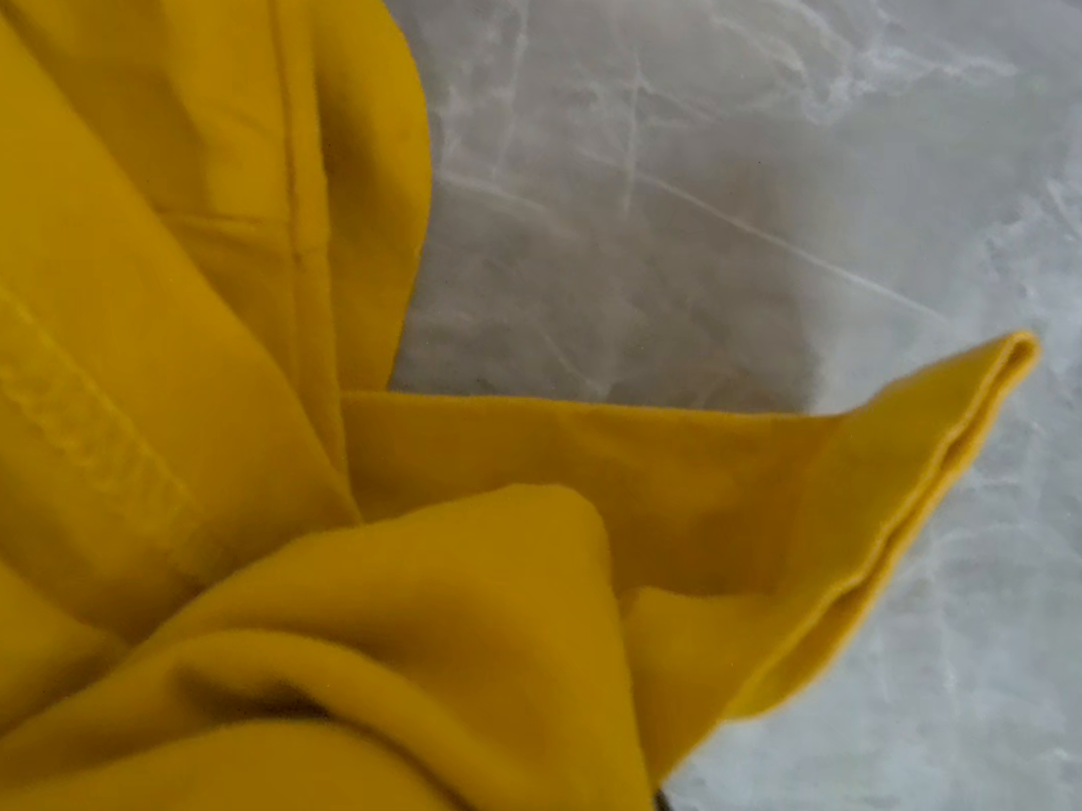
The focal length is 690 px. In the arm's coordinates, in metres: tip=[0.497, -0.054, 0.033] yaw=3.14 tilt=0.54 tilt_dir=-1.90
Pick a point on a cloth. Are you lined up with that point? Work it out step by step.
Cloth: at (46, 150)
Spot straight below the gripper: (493, 706)
Offset right in the picture ≈ -0.056 m
Offset up in the picture ≈ 0.075 m
Picture right, in the arm's axes = (cos(yaw), sin(yaw)) = (cos(3.14), sin(3.14)) = (-1.000, 0.002)
Picture up, in the arm's axes = (-sin(yaw), cos(yaw)) = (-0.002, -1.000)
Move = offset right × picture right + offset up × picture up = -0.056 × (-1.000, 0.002) + 0.075 × (-0.002, -1.000) = (0.056, -0.075) m
Target = tip + move = (0.497, -0.054) + (0.056, -0.075) = (0.553, -0.129) m
Distance to move = √(0.056² + (-0.075)²) = 0.094 m
Lined up (within 0.02 m)? 0.094 ≥ 0.02, so no
